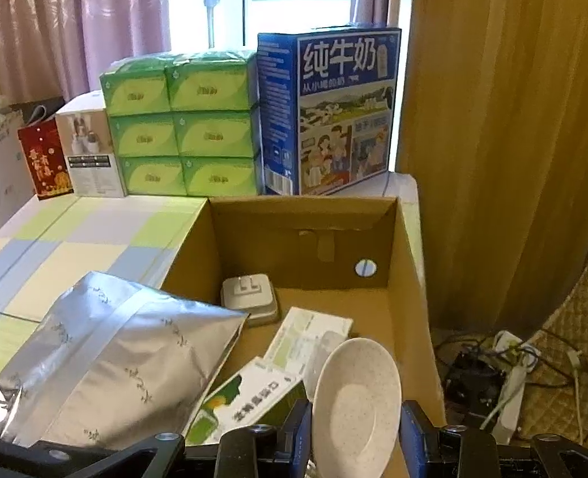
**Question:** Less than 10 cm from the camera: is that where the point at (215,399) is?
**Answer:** No

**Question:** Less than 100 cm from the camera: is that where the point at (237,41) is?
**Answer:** No

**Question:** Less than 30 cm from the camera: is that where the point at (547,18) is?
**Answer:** No

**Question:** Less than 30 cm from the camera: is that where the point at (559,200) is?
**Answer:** No

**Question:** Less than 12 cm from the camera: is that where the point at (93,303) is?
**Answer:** No

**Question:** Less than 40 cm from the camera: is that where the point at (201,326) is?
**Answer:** Yes

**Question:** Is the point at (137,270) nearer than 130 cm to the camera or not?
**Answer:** Yes

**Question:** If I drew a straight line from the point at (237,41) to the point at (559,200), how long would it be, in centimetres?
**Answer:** 142.6 cm

